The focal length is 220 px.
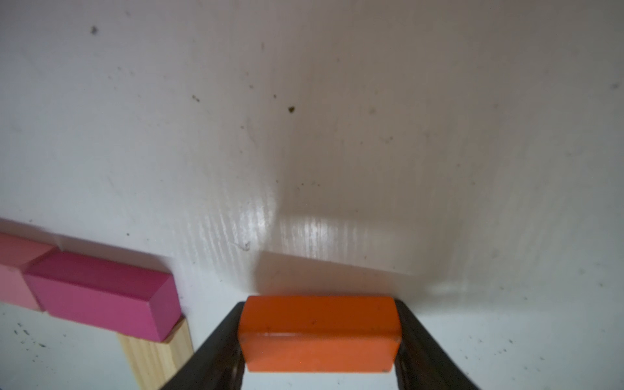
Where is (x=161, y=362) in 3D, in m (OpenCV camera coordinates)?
(-0.085, 0.087, 0.119)

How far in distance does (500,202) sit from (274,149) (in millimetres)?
79

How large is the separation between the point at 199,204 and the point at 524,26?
114mm

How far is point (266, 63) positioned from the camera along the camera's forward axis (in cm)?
6.5

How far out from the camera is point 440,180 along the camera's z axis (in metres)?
0.074

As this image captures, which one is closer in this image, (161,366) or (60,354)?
(161,366)

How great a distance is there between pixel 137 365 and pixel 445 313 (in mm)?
171

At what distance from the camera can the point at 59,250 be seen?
0.344 ft

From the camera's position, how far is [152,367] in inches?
4.92

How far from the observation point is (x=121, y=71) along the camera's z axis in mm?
69

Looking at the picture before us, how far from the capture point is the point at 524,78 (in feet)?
0.198

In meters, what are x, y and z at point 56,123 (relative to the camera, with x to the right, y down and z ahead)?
(-0.093, -0.023, 0.078)

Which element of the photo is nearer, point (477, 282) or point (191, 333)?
point (477, 282)

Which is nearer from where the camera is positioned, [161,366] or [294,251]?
[294,251]

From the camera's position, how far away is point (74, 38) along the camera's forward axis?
0.067 m

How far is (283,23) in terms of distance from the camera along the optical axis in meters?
0.061

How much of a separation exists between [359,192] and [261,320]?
0.191 feet
